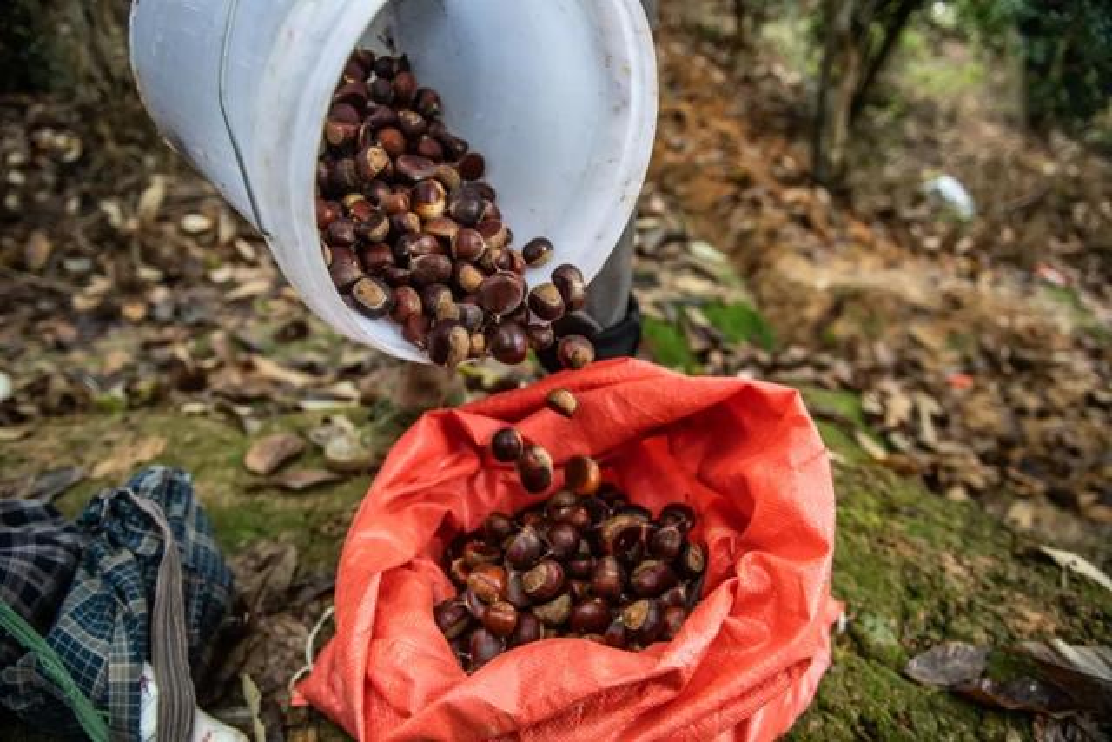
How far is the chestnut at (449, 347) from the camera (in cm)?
47.3
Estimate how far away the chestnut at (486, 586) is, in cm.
49.7
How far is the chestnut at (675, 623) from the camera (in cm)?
48.6
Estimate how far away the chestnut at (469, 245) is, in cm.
52.1
